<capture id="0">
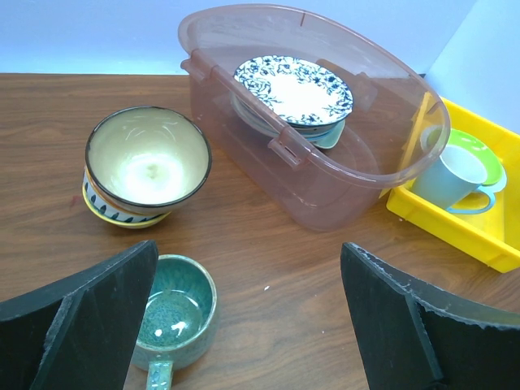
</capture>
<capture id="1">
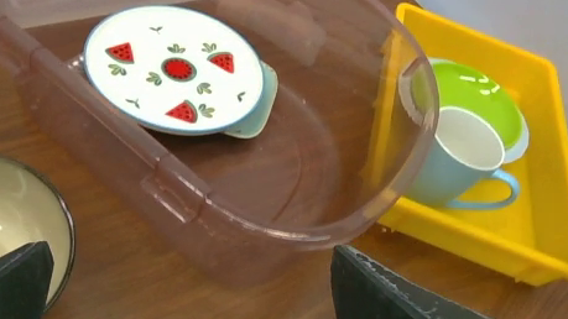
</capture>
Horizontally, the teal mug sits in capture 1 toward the right.
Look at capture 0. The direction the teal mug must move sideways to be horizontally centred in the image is right.
